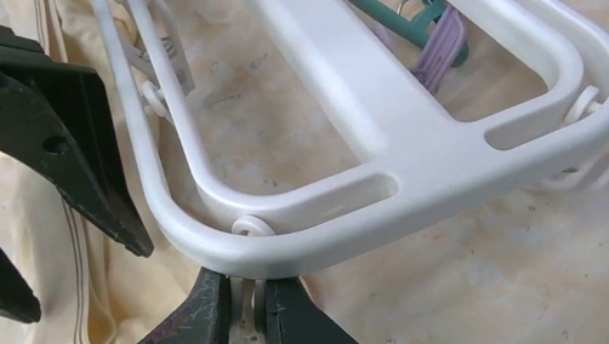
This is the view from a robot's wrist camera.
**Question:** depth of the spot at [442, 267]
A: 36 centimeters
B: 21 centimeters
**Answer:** B

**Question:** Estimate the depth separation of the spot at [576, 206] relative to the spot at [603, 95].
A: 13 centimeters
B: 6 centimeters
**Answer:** B

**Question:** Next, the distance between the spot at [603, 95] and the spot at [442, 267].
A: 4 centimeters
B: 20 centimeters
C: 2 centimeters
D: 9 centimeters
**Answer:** D

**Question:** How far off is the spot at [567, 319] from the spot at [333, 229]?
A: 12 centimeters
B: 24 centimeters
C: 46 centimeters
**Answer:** A

